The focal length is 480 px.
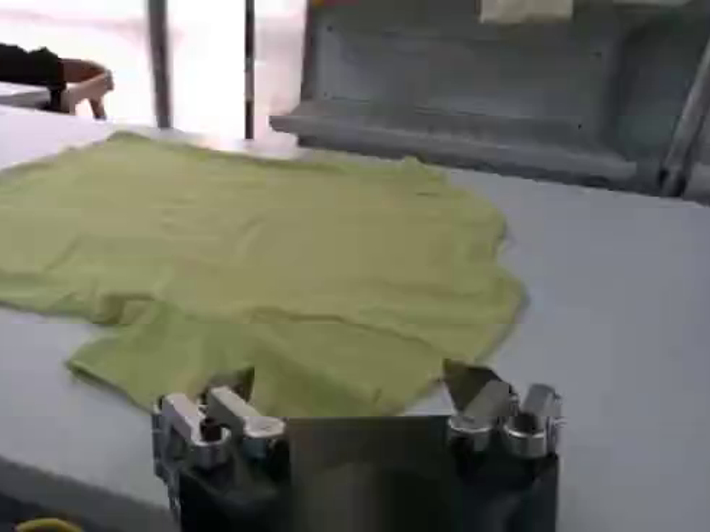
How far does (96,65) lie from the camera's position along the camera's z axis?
1804 mm

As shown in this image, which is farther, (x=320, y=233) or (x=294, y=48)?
(x=294, y=48)

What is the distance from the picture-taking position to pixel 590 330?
32.8 cm

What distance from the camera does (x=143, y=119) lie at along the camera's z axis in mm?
2035

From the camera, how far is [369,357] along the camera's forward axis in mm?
275

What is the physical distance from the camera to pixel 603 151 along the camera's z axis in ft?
4.048

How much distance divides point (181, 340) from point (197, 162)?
1.238 feet

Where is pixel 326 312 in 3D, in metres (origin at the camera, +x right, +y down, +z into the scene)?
(-0.019, 0.030, 0.308)

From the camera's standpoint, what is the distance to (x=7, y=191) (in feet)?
1.495

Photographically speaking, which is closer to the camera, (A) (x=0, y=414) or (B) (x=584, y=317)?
(A) (x=0, y=414)

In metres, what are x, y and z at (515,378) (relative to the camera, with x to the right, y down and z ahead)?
(0.091, 0.064, 0.272)

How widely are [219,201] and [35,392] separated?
28.2 cm

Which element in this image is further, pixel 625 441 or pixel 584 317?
pixel 584 317

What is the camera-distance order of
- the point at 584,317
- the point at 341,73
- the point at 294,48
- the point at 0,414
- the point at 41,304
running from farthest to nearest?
the point at 294,48, the point at 341,73, the point at 584,317, the point at 41,304, the point at 0,414

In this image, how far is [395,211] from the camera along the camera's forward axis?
0.493m

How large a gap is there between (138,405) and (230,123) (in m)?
1.864

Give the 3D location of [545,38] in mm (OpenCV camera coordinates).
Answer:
(541, -645, 1378)

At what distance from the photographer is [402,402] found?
24.3 centimetres

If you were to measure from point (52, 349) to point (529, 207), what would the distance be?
492 millimetres

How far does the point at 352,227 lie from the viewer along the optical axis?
17.59 inches

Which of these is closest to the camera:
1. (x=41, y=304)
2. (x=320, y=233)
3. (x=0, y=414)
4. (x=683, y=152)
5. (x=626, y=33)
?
(x=0, y=414)

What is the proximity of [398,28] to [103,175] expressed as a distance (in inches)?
46.24

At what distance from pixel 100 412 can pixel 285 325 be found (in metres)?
0.114
